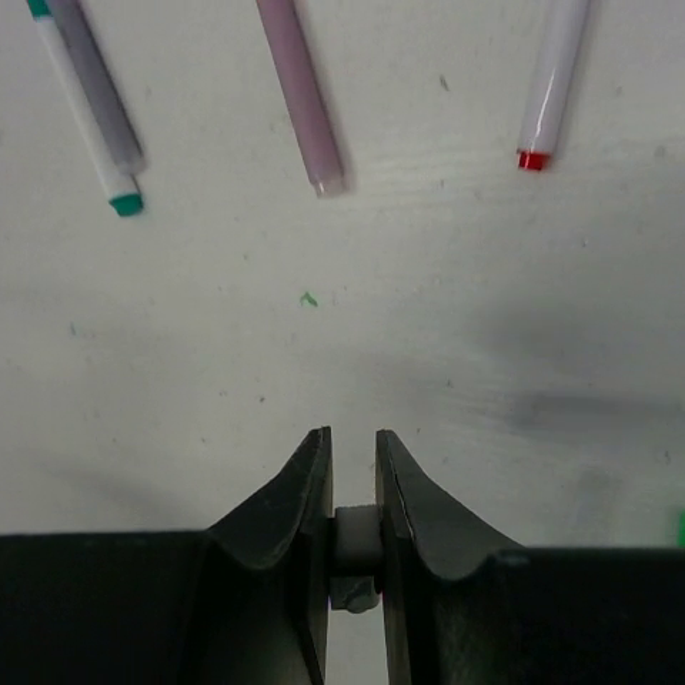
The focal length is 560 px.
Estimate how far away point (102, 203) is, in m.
0.27
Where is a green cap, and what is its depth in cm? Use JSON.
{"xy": [127, 206], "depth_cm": 24.7}
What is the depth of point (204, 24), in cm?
21.1
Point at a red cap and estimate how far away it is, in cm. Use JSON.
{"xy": [530, 160], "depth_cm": 15.7}
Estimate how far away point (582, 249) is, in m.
0.16
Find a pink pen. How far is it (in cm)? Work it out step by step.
Position in the image: (311, 124)
Edge pixels: (286, 100), (319, 91)
Span in the image = √((319 − 286)² + (100 − 91)²) = 34 px
Actual span ≈ 1.2 cm
Distance = focal length × actual span ÷ span in the image = 560 × 1.2 ÷ 34 = 19.8 cm
